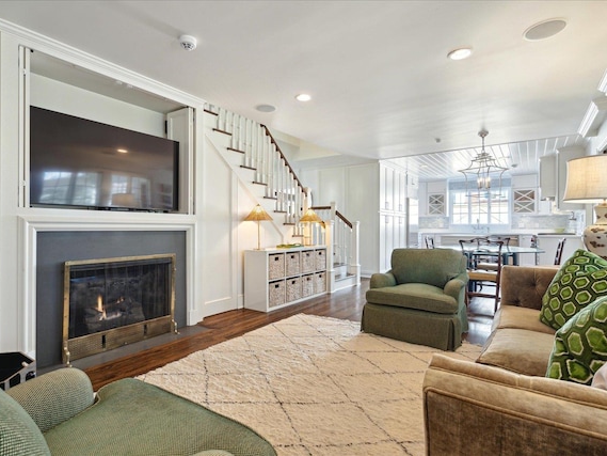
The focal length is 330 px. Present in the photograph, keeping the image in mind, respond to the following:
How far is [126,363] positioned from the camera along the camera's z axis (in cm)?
261

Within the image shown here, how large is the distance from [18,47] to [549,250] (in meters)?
8.77

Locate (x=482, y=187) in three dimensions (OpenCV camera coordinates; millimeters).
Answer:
(2900, -658, 5382)

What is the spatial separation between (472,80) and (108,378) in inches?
158

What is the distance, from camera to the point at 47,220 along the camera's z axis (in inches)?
97.4

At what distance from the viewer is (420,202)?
10.6 meters

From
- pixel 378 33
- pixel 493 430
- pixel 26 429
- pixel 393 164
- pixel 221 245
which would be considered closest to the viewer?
pixel 26 429

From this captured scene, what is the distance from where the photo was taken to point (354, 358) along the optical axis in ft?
8.91

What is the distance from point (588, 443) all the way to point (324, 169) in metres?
7.40

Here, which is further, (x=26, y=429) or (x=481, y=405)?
(x=481, y=405)

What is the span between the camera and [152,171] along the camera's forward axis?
332 cm

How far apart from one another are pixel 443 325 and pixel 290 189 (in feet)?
10.2

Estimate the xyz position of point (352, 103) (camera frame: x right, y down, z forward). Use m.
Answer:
(0.56, -1.44, 3.81)

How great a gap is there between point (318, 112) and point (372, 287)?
88.6 inches

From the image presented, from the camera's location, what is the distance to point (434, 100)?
3.71 meters

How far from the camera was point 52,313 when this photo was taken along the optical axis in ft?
8.51

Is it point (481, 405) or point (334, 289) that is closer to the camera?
point (481, 405)

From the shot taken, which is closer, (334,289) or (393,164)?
(334,289)

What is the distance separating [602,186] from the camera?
2.27 metres

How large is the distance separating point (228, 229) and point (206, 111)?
4.74 feet

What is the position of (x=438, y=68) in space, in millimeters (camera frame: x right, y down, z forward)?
(1207, -1419, 2960)

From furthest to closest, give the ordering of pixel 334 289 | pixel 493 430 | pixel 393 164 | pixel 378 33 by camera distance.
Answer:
pixel 393 164
pixel 334 289
pixel 378 33
pixel 493 430

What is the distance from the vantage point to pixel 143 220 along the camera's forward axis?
3132 millimetres
